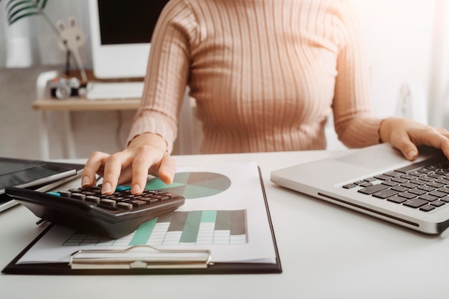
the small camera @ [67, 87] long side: 10.7 centimeters.
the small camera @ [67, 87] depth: 187.9 centimeters.
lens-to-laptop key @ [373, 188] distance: 63.6 centimeters.
